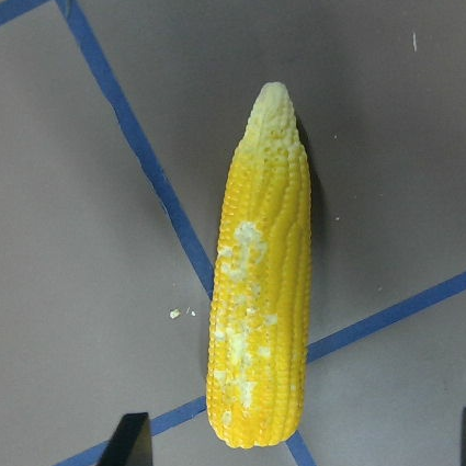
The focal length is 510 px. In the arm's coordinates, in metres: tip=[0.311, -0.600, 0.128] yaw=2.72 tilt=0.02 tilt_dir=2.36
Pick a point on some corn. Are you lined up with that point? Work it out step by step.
Corn: at (258, 330)
Going straight down, the gripper lands at: (285, 336)
Error right in the image ≈ -0.014 m
Error up in the image ≈ 0.004 m
Image right, in the arm's axes = (cos(yaw), sin(yaw)) = (cos(2.72), sin(2.72)) = (-0.912, 0.409)
Image up, in the arm's axes = (-sin(yaw), cos(yaw)) = (-0.409, -0.912)
Move = error right × image right + error up × image up = -0.014 × (-0.912, 0.409) + 0.004 × (-0.409, -0.912) = (0.011, -0.009) m
New position = tip + move = (0.311, -0.600) + (0.011, -0.009) = (0.322, -0.609) m
Length of the move = √(0.011² + (-0.009)²) = 0.014 m
Lined up (within 0.02 m)? 0.014 < 0.02, so yes
